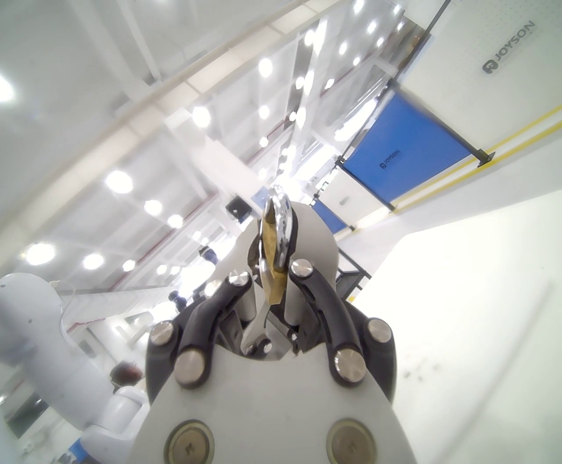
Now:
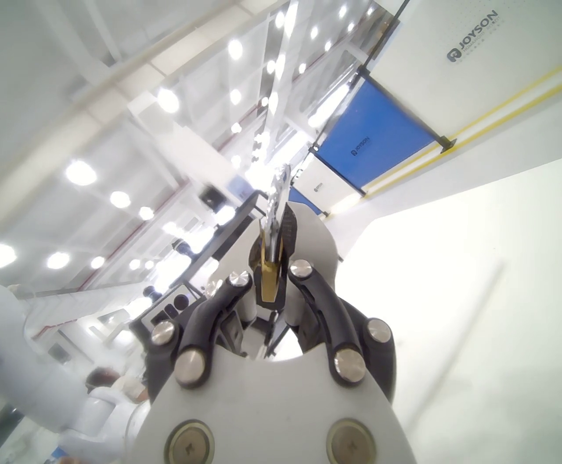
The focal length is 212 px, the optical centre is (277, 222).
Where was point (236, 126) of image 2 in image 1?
[264, 140]
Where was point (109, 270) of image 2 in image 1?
[138, 273]
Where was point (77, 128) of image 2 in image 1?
[120, 140]
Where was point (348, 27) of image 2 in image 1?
[377, 42]
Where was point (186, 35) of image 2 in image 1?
[220, 55]
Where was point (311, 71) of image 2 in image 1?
[339, 86]
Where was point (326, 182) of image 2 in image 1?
[353, 195]
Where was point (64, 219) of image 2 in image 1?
[102, 223]
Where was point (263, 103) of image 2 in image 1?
[291, 118]
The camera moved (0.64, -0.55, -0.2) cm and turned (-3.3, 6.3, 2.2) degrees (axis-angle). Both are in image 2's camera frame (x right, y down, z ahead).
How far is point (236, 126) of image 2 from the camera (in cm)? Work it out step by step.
In image 1: (264, 140)
Lens distortion: small
With the camera's turn undone = (264, 140) rotated by (3.3, -6.3, -2.2) degrees = (236, 125)
Shift in y = 125 − 126 = -1 px, too small to triangulate
Depth by eye ≈ 473.7 cm
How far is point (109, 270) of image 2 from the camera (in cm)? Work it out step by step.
In image 1: (138, 273)
Lens distortion: too large to triangulate
Depth by eye ≈ 465.6 cm
